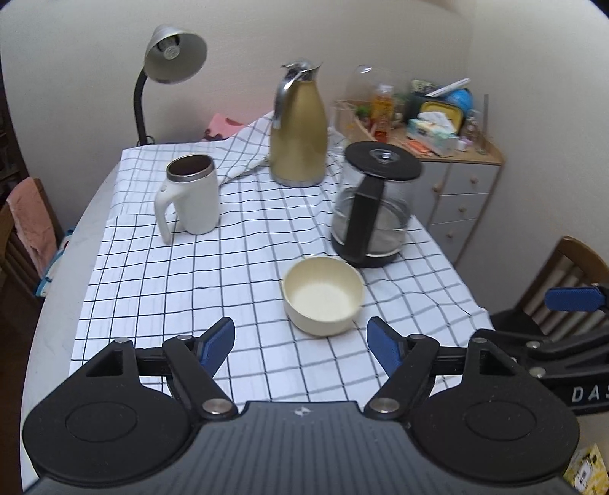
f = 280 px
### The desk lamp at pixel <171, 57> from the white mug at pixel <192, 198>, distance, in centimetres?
35 cm

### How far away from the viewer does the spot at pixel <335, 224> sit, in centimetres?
48 cm

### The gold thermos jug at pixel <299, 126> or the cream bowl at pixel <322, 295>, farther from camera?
the gold thermos jug

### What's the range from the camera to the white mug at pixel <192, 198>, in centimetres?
46 cm

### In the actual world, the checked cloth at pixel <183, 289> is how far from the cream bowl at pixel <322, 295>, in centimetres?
22 cm

